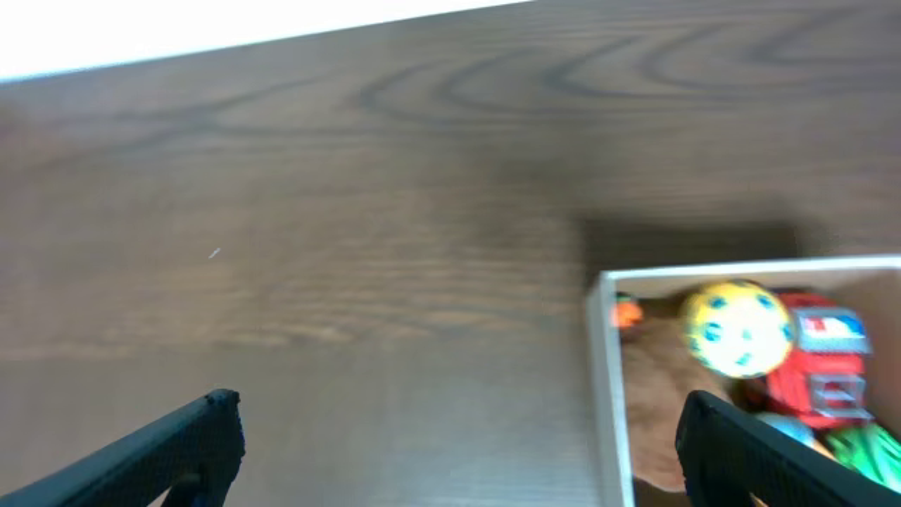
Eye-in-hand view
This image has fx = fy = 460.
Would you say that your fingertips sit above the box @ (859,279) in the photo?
No.
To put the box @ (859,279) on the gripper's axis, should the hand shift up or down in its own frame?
For pointing at the box @ (859,279), the required vertical shift in the tool frame is down.
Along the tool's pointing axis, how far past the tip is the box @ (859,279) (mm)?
197 millimetres in the pointing direction.
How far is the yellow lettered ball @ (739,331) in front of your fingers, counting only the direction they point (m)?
About 0.166 metres.
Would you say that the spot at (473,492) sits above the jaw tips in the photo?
No.
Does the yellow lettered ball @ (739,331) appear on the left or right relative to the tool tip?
That's right.
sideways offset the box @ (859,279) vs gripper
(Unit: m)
About 0.275 metres right, I think.
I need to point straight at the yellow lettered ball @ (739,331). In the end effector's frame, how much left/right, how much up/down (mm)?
Move the gripper 181 millimetres right and 98 millimetres down.
